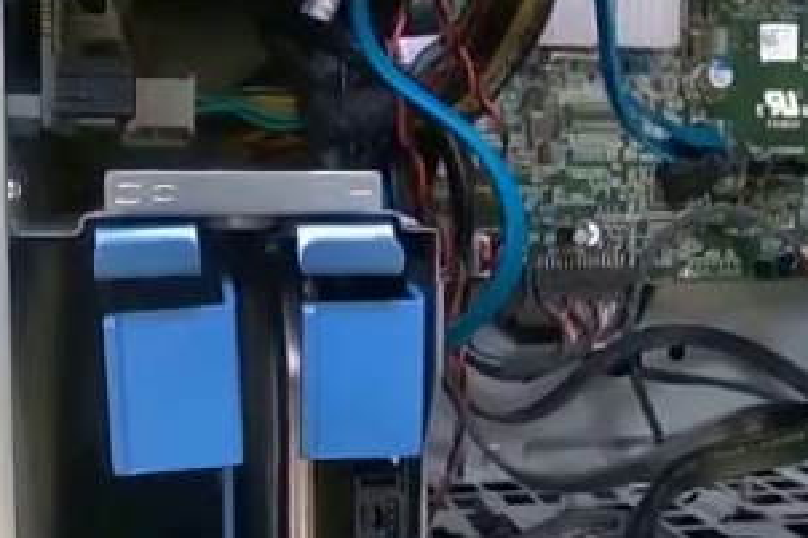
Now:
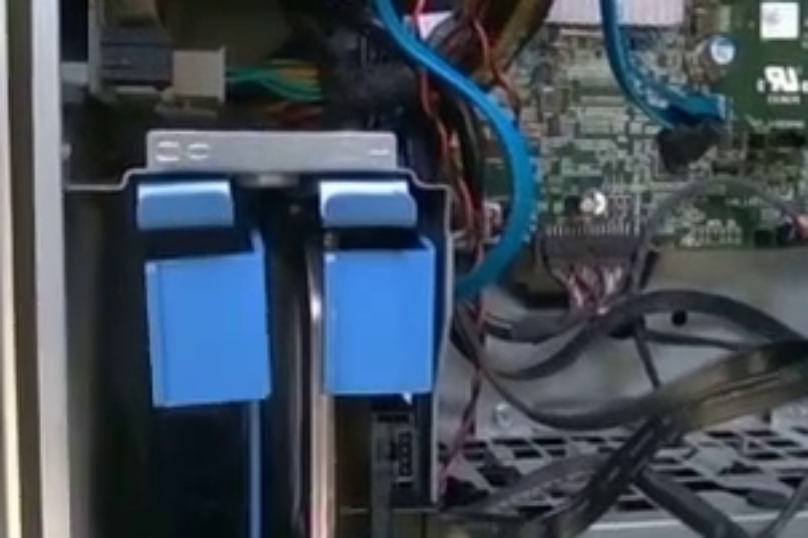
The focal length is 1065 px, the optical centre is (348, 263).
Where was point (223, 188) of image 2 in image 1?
[190, 234]
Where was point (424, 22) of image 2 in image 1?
[407, 47]
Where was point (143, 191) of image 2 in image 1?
[100, 237]
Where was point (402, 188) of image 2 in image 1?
[388, 232]
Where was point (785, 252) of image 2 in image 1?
[786, 284]
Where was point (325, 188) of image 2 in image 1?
[302, 233]
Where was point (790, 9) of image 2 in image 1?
[790, 30]
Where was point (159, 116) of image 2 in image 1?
[123, 147]
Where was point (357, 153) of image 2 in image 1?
[337, 194]
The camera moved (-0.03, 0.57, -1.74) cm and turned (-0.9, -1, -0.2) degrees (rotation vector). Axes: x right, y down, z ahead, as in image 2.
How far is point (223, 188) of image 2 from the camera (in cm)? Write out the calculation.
In image 1: (190, 234)
Lens distortion: small
With the camera's turn undone = (190, 234) rotated by (0.9, 1, 0.2) degrees = (209, 217)
Disparity in y = 217 - 188 = 29 px
Pixels from centre = 217 - 263 = -46 px
Depth = (focal length * move down - pixels from centre * move ahead) / disparity = (1065 * 0.57 - (-46) * (-1.74)) / 29 = (607.05 - 80.04) / 29 = 527.01 / 29 = 18.2 cm
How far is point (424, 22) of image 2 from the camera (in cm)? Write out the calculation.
In image 1: (407, 47)
Lens distortion: small
With the camera's turn undone = (407, 47) rotated by (0.9, 1, 0.2) degrees = (427, 30)
Disparity in y = 30 - 22 = 8 px, too small to triangulate
Estimated depth: about 27.7 cm
